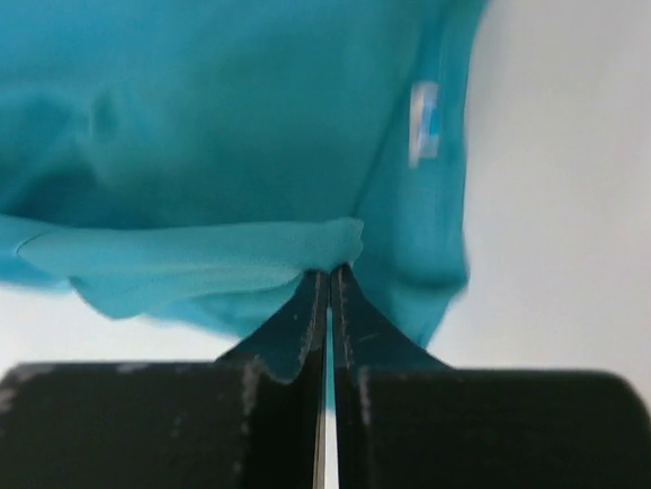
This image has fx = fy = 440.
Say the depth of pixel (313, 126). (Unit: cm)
The depth is 22.0 cm.
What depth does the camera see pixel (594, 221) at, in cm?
Somewhere near 20.6 cm.
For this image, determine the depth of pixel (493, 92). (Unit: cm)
20.2 cm or so.
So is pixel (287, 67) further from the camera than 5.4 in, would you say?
yes
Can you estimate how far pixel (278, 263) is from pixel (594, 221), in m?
Best guess: 0.153 m.
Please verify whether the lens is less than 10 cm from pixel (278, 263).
no
